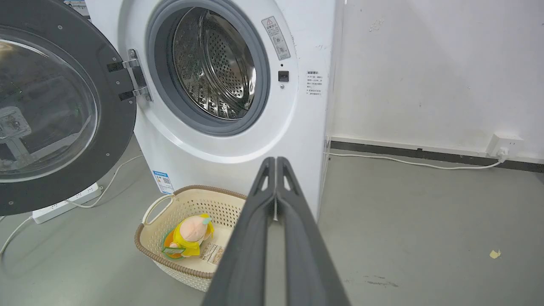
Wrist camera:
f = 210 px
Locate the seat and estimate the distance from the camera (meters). I'd need a view that shows the seat, and this one doesn't.
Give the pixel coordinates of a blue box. This photo doesn't show any blue box.
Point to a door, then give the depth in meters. (46, 106), 0.43 metres
